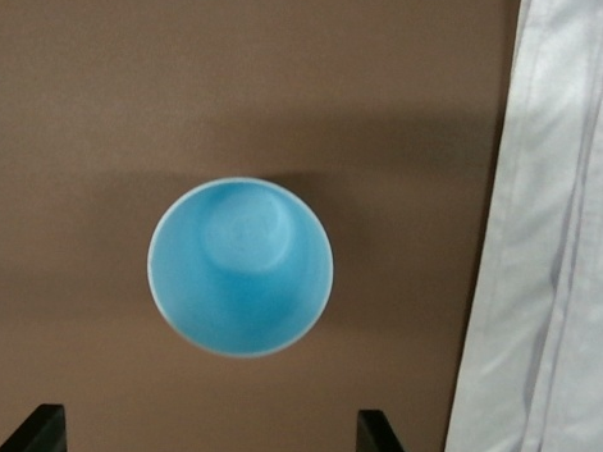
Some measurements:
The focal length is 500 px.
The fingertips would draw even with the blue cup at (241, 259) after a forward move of 0.13 meters.
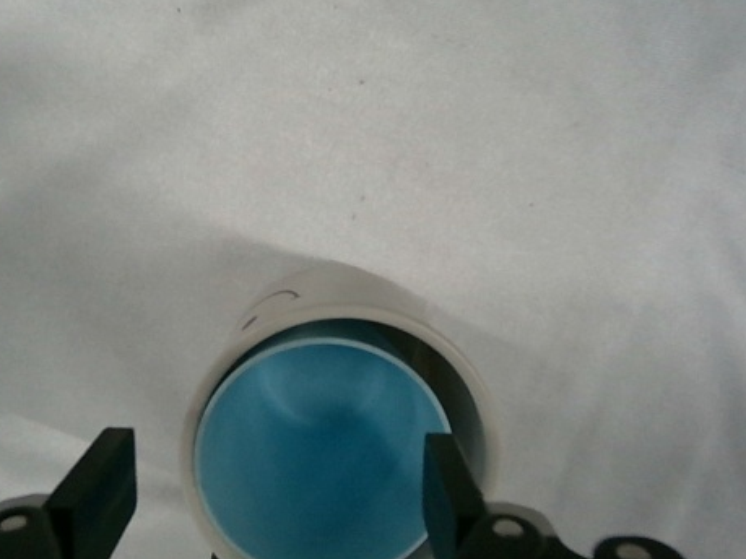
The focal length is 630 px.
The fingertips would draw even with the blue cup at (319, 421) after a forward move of 0.08 meters.
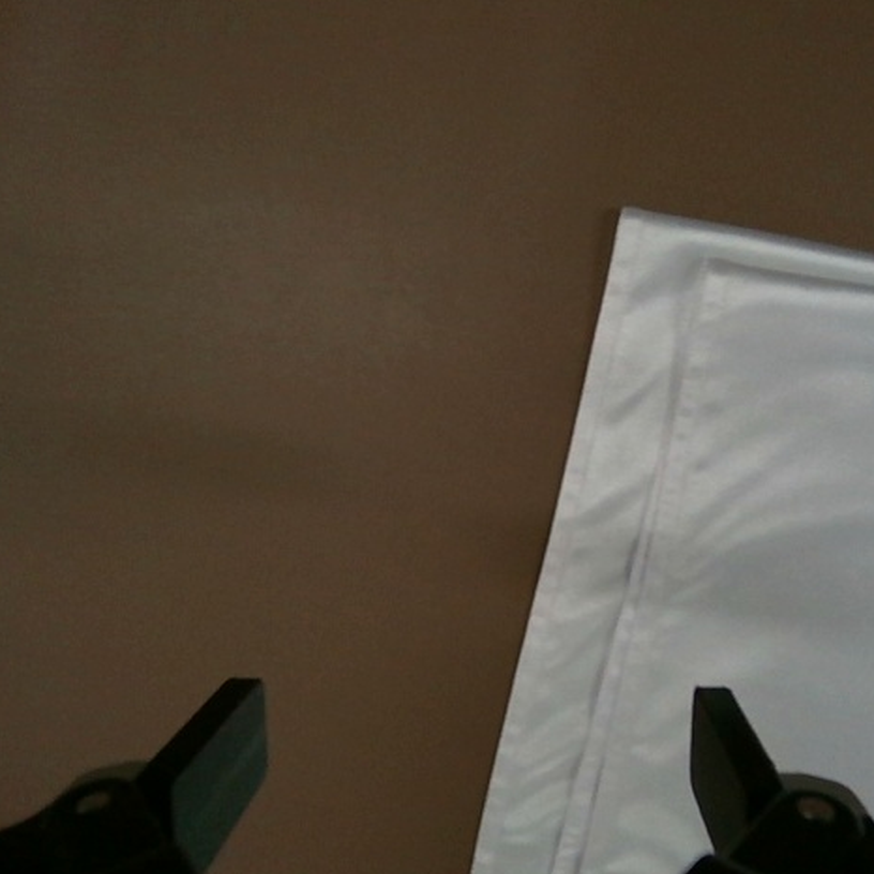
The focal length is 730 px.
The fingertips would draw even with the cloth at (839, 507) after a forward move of 0.19 meters.
